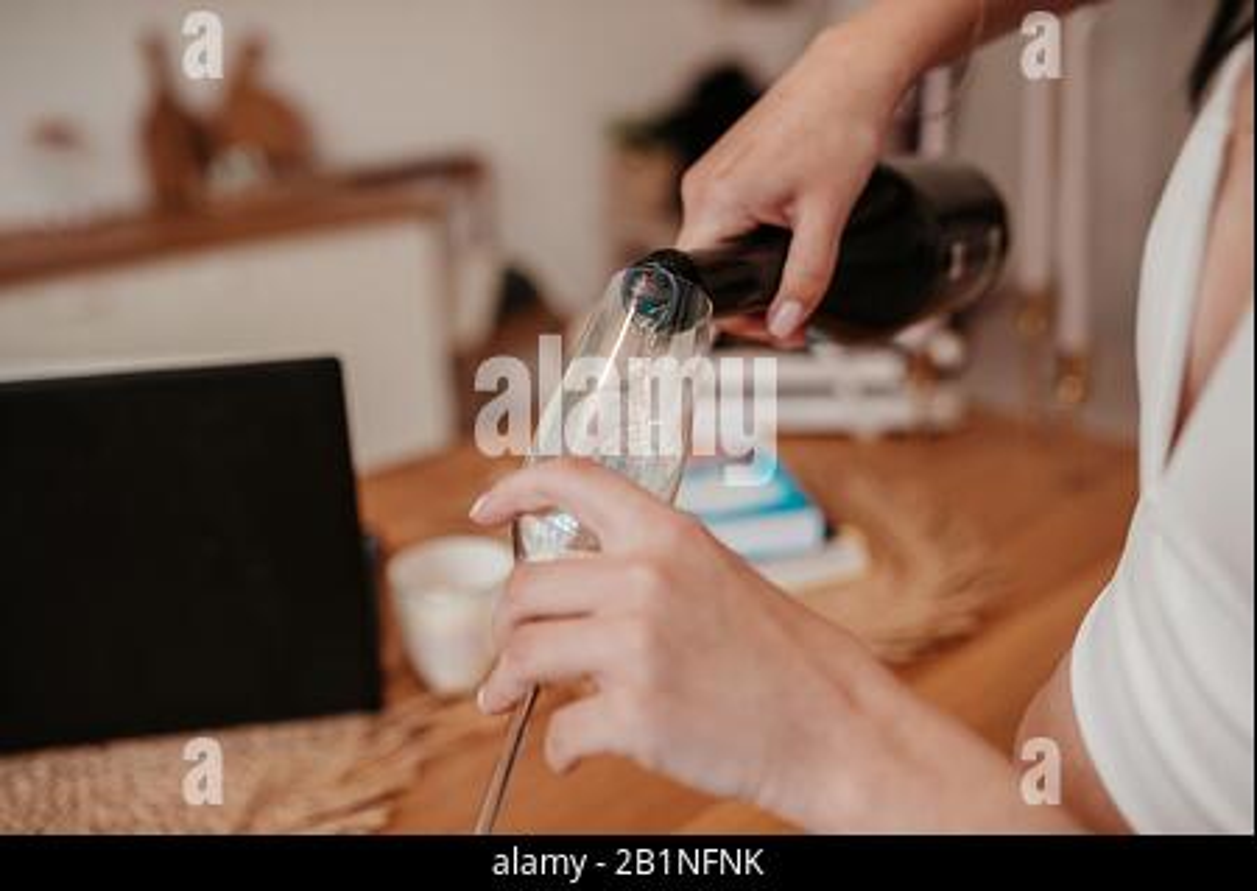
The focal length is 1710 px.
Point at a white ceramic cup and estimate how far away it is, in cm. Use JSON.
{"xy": [448, 607], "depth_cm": 76.9}
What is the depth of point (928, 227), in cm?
75.7
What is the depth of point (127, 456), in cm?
72.0
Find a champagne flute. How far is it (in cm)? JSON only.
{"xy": [615, 428], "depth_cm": 61.9}
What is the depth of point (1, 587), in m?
0.726
